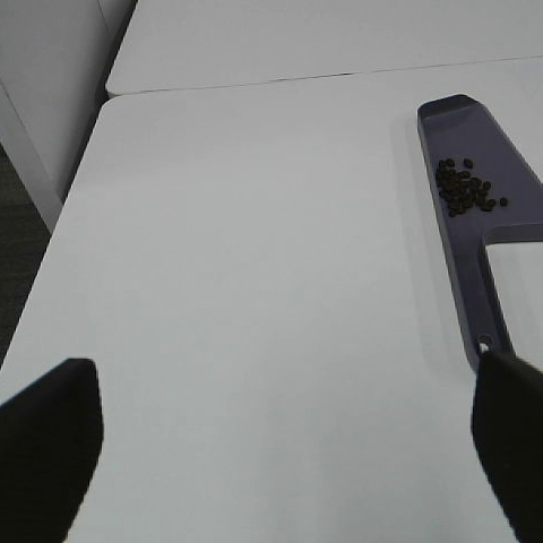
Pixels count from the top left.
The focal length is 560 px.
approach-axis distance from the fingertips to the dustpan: 38 centimeters
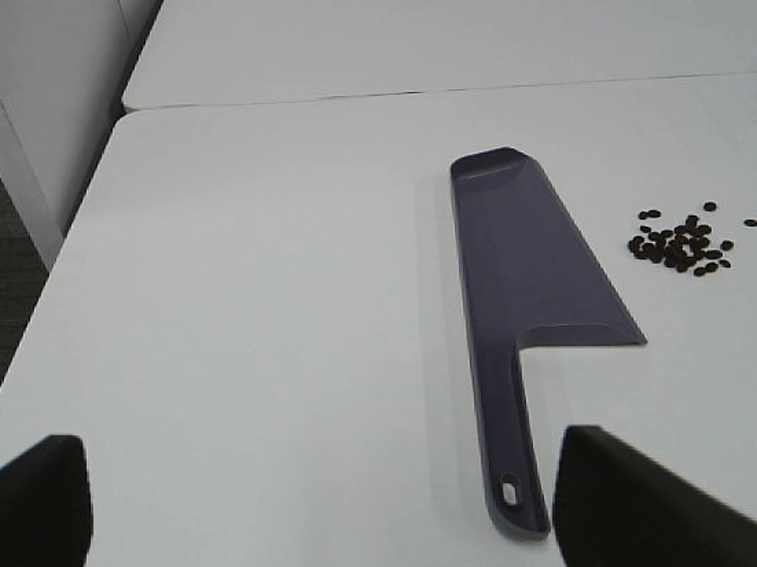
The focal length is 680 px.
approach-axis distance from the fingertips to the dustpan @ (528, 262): 37 centimeters
